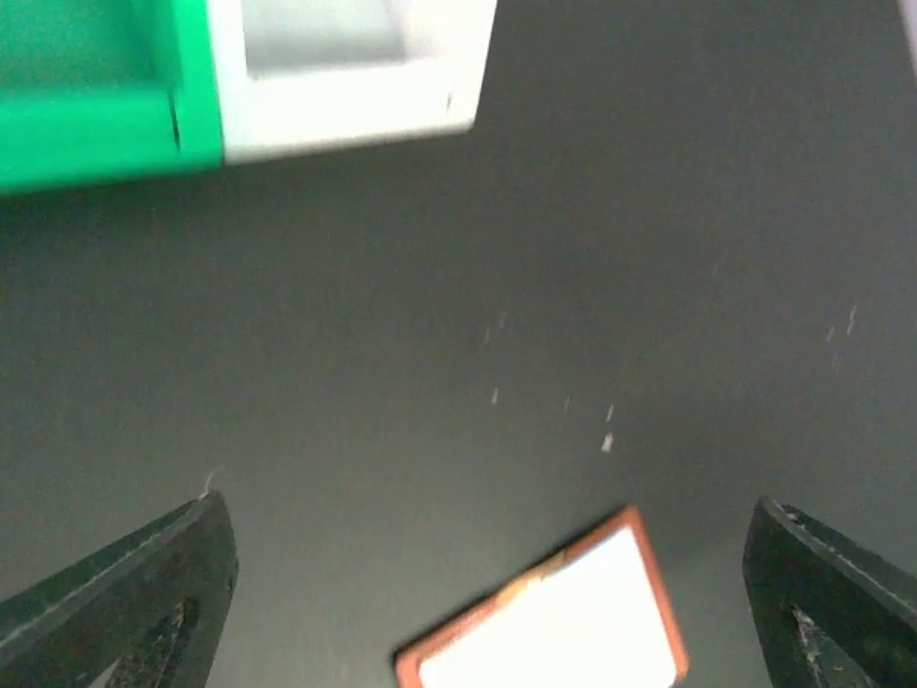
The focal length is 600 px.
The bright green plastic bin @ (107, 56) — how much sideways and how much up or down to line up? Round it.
0.16m to the left / 0.07m up

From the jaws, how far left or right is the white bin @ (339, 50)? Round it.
0.08m to the left

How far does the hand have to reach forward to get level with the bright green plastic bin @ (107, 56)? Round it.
0.19m

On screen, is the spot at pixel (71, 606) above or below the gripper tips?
below

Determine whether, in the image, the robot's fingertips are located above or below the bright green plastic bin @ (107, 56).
below

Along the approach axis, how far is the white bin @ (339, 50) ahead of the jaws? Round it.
0.25m

